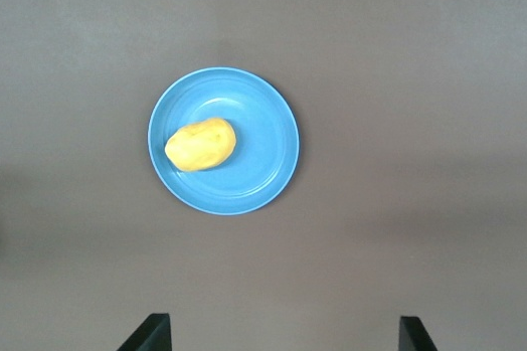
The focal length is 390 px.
How much further along its pointing direction must the tool tip go to reach the level of the yellow potato at pixel (201, 146)? Give it in inches. No need to be exact. It's 13in.
How much further along its pointing direction must the tool tip go to reach the level of the plate at pixel (247, 181)? Give it in inches. No need to be exact. It's 15in.
pointing at the yellow potato at pixel (201, 146): required horizontal and vertical move
Give it in inches. No need to be exact. Just 5in left and 3in up.
